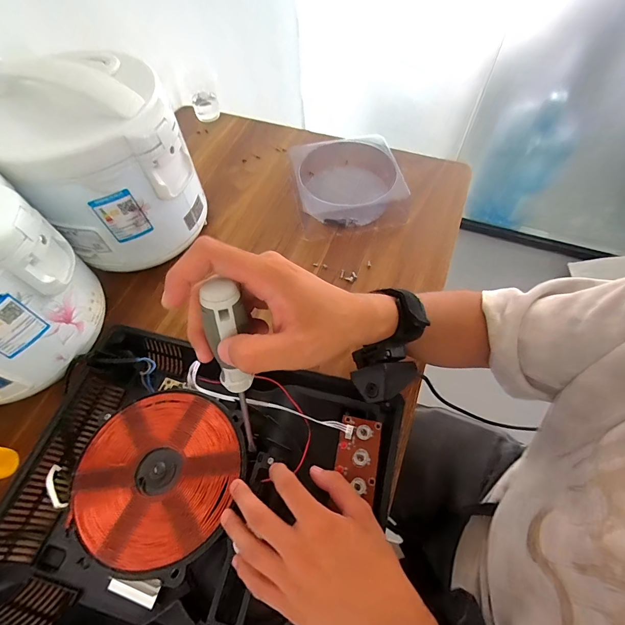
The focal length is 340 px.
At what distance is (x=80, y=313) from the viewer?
393 mm

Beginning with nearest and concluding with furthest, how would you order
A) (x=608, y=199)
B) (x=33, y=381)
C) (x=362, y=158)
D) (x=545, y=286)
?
(x=545, y=286), (x=33, y=381), (x=362, y=158), (x=608, y=199)

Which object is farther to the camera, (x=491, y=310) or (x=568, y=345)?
(x=491, y=310)

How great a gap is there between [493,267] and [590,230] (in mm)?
369

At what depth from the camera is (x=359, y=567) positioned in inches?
9.93

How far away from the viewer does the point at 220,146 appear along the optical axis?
66.3cm

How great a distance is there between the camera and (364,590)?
9.65 inches

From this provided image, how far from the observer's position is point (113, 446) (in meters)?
0.337

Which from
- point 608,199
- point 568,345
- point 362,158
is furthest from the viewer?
point 608,199

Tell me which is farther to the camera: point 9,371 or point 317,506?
point 9,371

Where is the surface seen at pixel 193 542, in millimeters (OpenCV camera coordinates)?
(-103, 197, 295)

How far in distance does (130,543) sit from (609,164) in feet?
5.355

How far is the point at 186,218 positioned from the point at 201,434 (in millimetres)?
291

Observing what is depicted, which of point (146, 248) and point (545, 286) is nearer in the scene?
point (545, 286)

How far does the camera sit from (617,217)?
129.8cm

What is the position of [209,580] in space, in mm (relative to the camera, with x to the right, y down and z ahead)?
(-93, 241, 308)

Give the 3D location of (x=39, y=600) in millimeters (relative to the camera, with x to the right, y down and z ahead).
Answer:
(-240, 253, 301)

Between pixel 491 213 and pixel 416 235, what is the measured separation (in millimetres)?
1130

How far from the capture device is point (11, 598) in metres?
0.297

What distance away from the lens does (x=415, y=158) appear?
62.0cm

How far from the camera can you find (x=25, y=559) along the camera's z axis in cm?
32.3

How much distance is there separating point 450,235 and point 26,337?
1.853ft

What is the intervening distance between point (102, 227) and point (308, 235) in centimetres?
27.6
